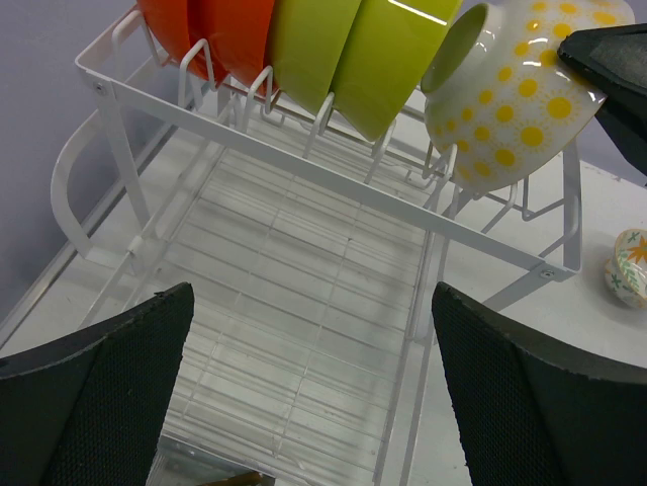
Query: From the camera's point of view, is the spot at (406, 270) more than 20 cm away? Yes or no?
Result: Yes
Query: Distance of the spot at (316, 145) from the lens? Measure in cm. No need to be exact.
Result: 55 cm
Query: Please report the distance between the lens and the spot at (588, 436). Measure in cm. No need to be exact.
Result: 6 cm
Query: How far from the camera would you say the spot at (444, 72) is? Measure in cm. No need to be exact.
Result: 21 cm
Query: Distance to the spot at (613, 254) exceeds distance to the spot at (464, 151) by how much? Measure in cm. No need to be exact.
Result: 34 cm
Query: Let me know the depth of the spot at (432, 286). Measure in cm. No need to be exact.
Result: 48 cm
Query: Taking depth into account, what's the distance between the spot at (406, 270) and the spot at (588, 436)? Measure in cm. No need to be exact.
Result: 43 cm
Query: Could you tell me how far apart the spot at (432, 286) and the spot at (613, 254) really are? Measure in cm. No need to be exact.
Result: 28 cm
